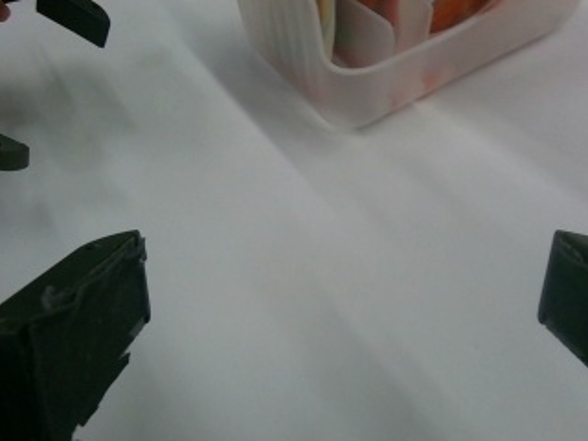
Question: Can you tell how far the tub located at <397, 63> is from the camera?
Answer: Its depth is about 8.1 in.

Question: Along the viewing direction, how far away is the spot at <502, 375>?
Answer: Maybe 6.3 in.

Question: How far away from the viewer does the white sheet located at <333, 276> sit?
Answer: Somewhere near 7.6 in.

Question: I want the one farther from the camera, the spot at <386, 136> or the spot at <403, 344>.
Answer: The spot at <386, 136> is further.

Question: What's the camera depth reading for the spot at <43, 124>?
Answer: That's 10.7 in.

Question: Checking: how far is the spot at <166, 377> from my camera right now?
Answer: It's 6.9 in away.

Question: Please report the distance between the lens and the spot at <203, 28>.
Answer: Roughly 12.6 in.

Question: Please report the distance between the lens and the spot at <190, 177>.
Answer: It's roughly 9.3 in from the lens.

